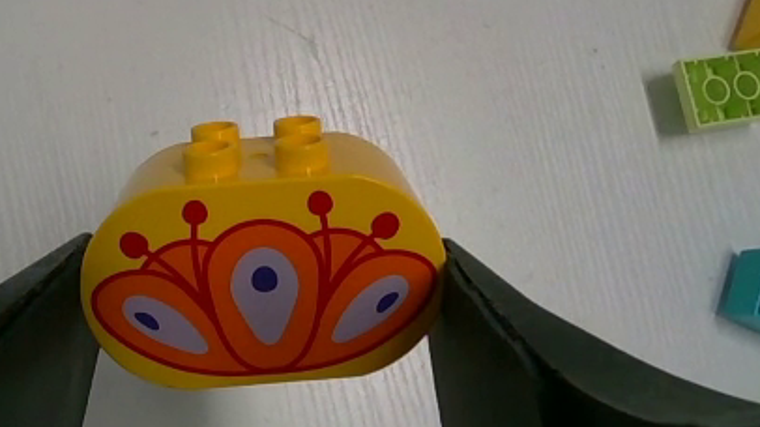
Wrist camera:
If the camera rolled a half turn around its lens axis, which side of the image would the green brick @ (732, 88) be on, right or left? Left
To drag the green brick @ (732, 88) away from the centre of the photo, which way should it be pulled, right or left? Right
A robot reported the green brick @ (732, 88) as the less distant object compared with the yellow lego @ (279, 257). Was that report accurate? No
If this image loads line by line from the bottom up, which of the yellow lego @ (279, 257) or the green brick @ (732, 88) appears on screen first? The yellow lego
